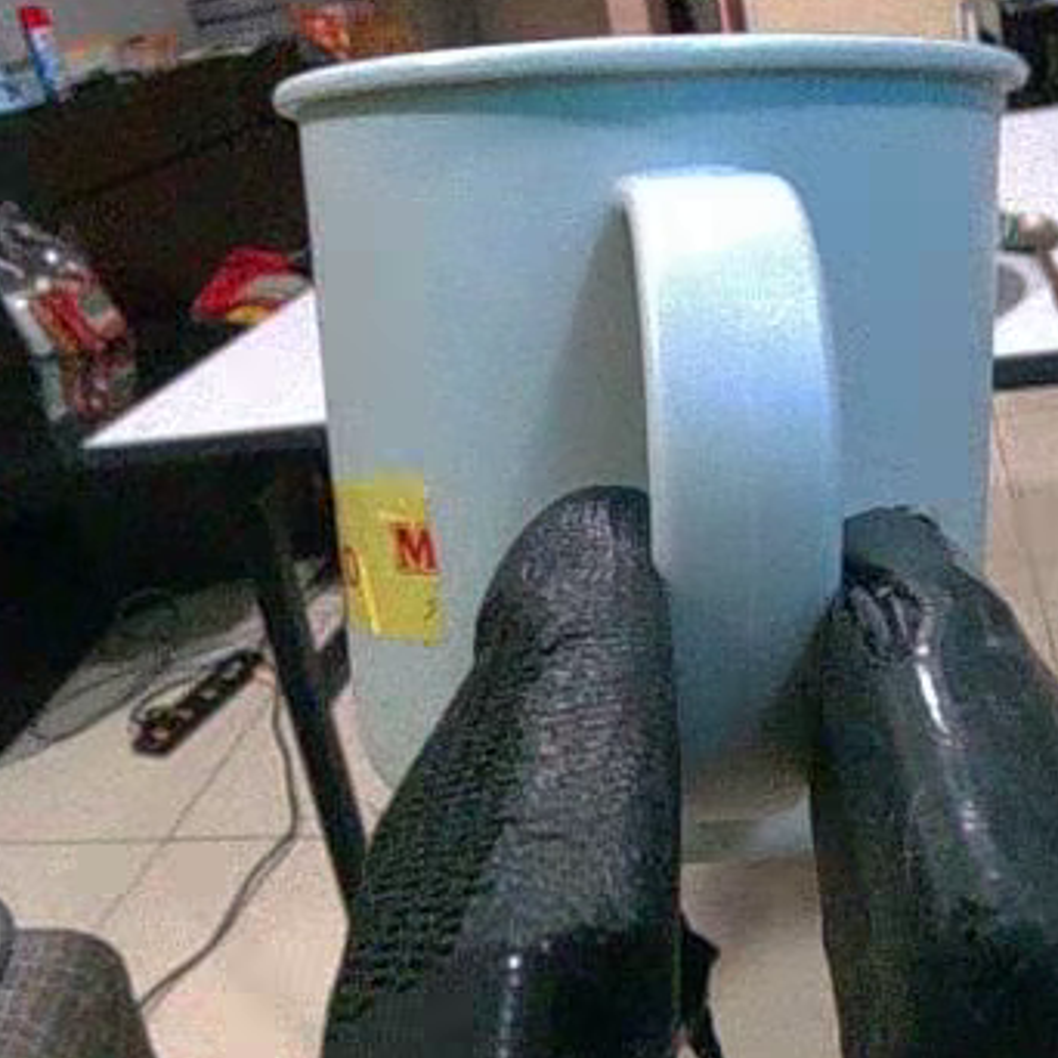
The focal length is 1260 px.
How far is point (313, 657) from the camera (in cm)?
83.0
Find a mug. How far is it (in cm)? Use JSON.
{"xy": [679, 270], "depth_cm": 8.5}
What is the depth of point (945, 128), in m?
0.115
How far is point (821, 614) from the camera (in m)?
0.085
